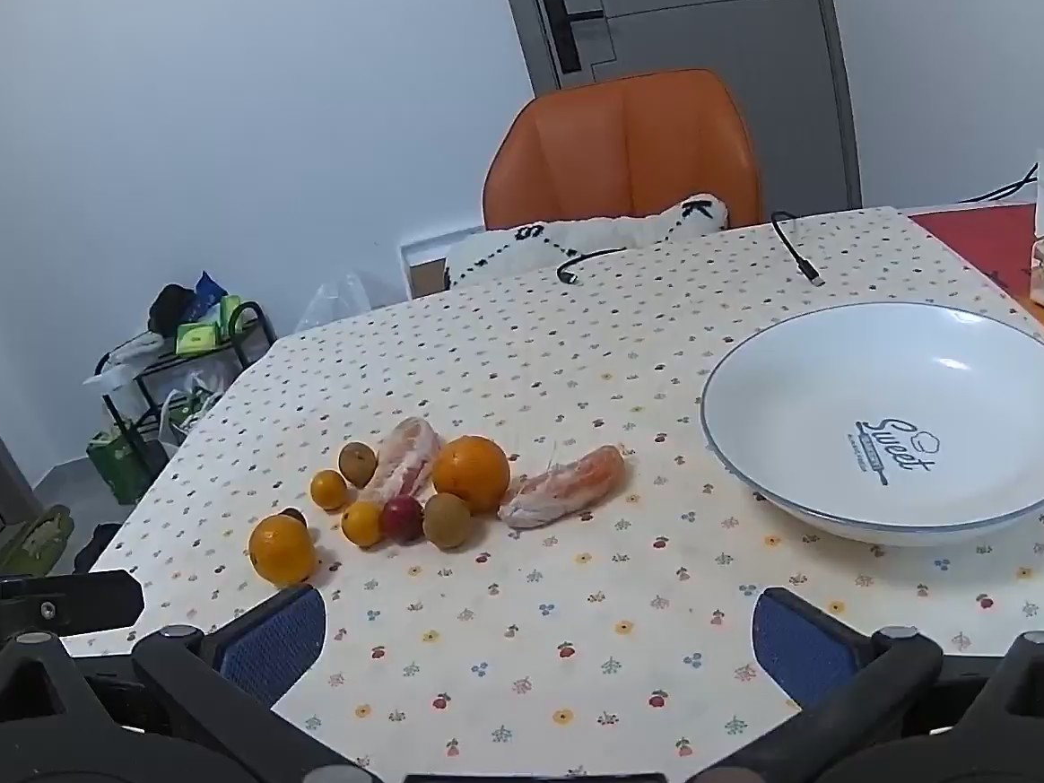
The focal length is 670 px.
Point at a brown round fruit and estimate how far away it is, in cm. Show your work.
Pixel: (449, 517)
Edge pixels: (439, 547), (456, 496)
Size in pixels = √((456 − 439)² + (547 − 496)²) = 54 px
Real size ≈ 2.9 cm
Depth = focal length × real size / size in pixels = 670 × 2.9 / 54 = 36.0 cm
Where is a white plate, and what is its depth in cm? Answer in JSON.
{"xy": [887, 423], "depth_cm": 33.0}
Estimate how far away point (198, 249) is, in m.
1.924
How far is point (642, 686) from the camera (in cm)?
24.7
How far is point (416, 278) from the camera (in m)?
1.893
